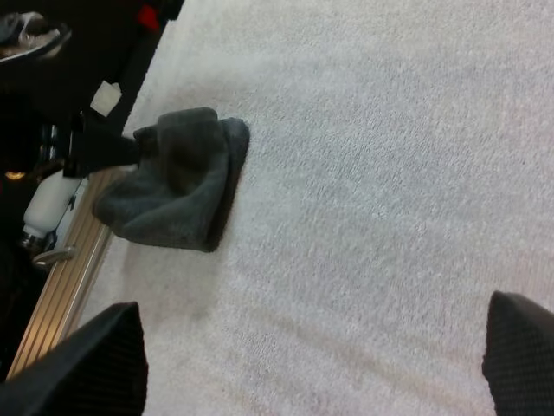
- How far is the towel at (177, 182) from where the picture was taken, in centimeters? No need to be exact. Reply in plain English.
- The towel at (177, 182) has a depth from the camera of 55 centimeters.
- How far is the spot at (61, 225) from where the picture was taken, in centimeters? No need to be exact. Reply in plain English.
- The spot at (61, 225) has a depth from the camera of 80 centimeters.
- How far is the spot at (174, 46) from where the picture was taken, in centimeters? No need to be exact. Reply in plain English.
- The spot at (174, 46) has a depth from the camera of 72 centimeters.
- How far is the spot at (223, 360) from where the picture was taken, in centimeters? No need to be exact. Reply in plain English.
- The spot at (223, 360) has a depth from the camera of 49 centimeters.
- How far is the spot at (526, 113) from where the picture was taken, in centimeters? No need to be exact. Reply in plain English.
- The spot at (526, 113) has a depth from the camera of 40 centimeters.
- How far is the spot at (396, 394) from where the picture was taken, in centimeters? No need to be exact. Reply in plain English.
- The spot at (396, 394) has a depth from the camera of 38 centimeters.
